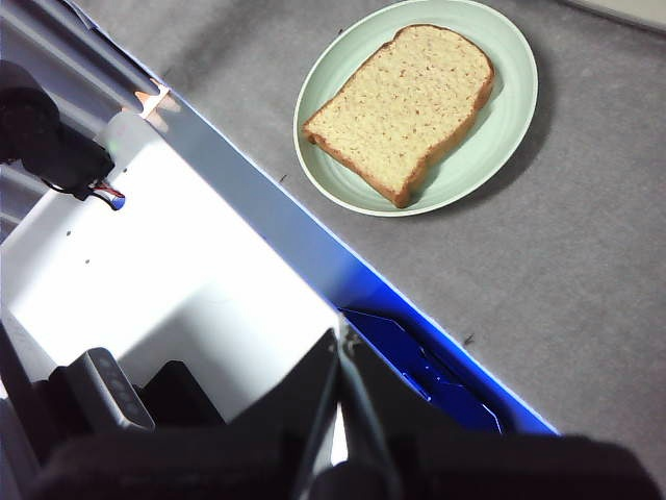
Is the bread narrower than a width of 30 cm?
Yes
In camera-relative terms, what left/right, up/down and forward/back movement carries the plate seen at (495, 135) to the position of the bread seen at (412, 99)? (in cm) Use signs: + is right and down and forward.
(-6.3, -3.3, +1.3)
